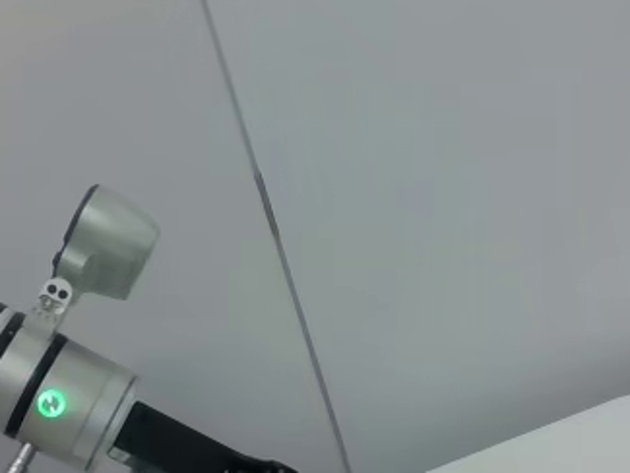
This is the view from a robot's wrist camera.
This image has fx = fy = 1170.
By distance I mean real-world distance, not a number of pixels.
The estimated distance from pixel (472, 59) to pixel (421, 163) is 79 millimeters.
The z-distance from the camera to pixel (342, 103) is 801 millimeters.
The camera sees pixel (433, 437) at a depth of 853 millimeters.
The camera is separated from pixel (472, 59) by 820 millimeters.
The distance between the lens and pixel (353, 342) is 828 millimeters.
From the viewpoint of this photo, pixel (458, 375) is 851 millimeters away.
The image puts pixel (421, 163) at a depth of 822 millimeters.
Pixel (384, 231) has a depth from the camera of 822 millimeters.
